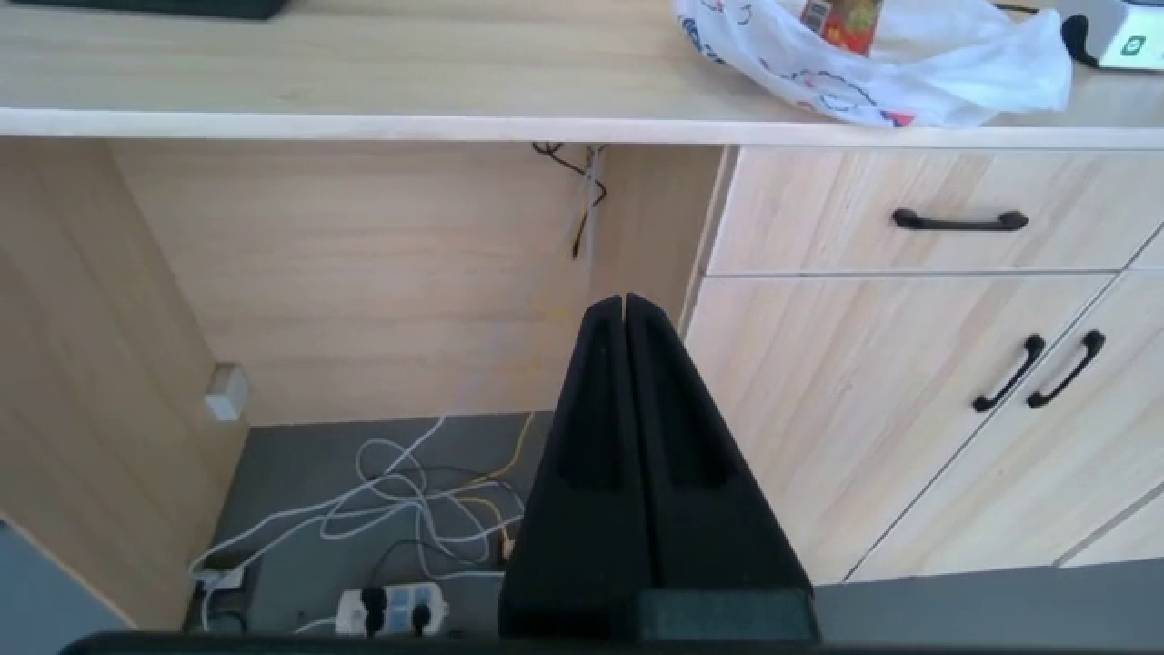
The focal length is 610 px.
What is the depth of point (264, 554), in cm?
112.0
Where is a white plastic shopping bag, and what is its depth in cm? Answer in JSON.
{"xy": [946, 73], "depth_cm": 40.1}
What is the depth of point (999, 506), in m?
0.961
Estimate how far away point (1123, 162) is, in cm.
51.0
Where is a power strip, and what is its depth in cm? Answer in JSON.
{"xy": [393, 601], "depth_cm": 105.4}
